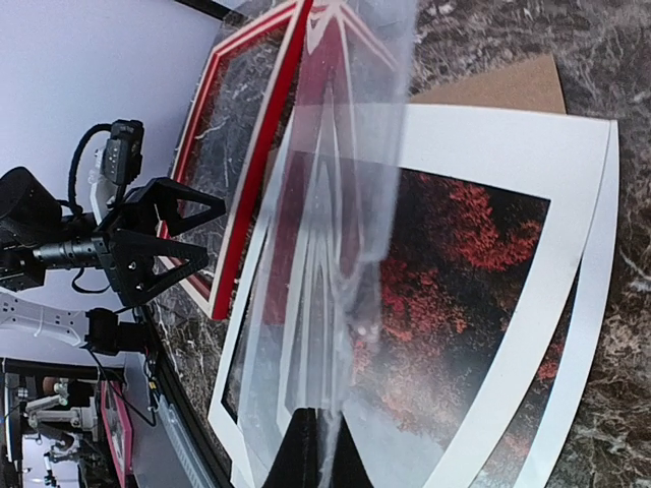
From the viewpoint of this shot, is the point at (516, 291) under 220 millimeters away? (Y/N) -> Y
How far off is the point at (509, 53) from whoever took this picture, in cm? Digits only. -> 18.5
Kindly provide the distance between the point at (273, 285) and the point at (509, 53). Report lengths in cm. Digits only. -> 28.3
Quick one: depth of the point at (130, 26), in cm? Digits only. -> 62.5
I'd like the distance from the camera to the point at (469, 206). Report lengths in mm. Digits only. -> 195
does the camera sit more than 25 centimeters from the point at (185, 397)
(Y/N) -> Y
